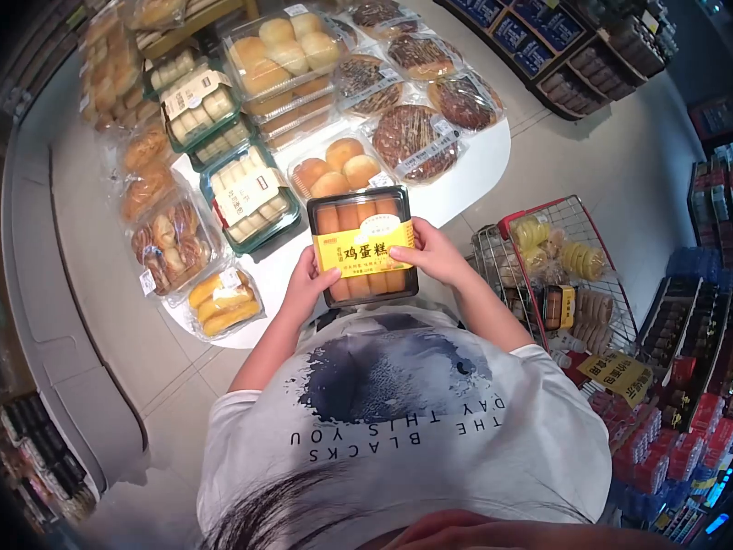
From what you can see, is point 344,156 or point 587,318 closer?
point 344,156

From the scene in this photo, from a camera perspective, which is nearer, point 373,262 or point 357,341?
point 357,341

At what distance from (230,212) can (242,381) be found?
0.30 meters

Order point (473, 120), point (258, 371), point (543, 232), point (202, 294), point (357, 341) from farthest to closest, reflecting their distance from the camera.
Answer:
point (543, 232) → point (473, 120) → point (202, 294) → point (258, 371) → point (357, 341)

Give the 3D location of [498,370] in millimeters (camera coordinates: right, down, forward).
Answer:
(131, 97, 250)

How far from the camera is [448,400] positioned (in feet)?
0.73

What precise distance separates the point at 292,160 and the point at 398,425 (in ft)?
2.02

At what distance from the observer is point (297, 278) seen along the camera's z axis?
0.39 meters

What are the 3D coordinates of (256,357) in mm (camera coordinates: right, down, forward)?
(-160, 119, 375)

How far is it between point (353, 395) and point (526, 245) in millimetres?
753

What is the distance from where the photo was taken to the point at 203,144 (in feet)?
1.54

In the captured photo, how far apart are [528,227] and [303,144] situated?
0.69 metres

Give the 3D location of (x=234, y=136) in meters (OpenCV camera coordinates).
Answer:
(-0.288, -0.294, 0.505)

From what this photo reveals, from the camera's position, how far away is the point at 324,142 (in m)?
0.64

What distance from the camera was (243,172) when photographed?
495 millimetres

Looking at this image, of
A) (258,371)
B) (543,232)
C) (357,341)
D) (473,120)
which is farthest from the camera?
(543,232)

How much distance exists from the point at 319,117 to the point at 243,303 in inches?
19.21

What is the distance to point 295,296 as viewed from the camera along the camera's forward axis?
1.253 feet

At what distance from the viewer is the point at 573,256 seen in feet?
2.36

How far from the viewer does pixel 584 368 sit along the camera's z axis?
70.7 cm

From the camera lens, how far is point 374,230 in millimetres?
359

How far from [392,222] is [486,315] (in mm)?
178

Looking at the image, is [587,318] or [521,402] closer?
[521,402]
